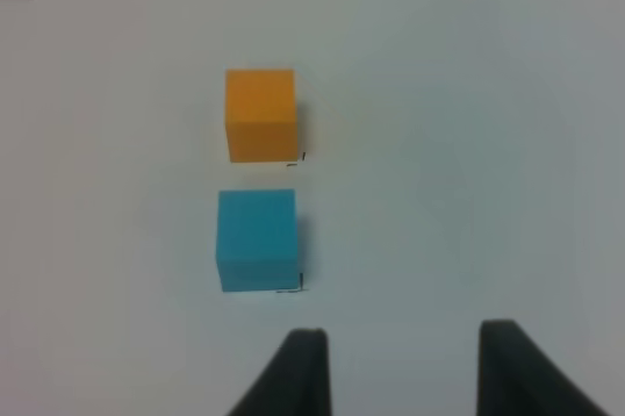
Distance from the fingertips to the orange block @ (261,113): 29.5 cm.
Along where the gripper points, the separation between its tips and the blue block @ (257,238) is 21.9 cm.
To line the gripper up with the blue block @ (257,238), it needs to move 6.1 cm left.
